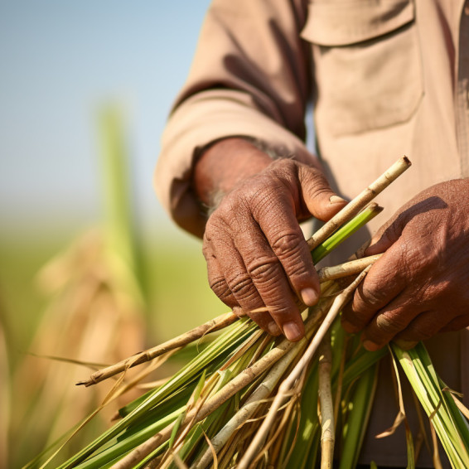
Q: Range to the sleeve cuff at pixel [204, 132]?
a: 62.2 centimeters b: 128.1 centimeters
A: a: 62.2 centimeters
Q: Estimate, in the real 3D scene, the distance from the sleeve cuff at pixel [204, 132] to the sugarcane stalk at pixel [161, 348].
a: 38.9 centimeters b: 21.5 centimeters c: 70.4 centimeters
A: b: 21.5 centimeters
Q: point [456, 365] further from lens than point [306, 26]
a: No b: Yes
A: a: No
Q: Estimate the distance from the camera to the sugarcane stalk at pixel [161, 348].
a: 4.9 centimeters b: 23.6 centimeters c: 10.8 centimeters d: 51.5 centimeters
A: d: 51.5 centimeters
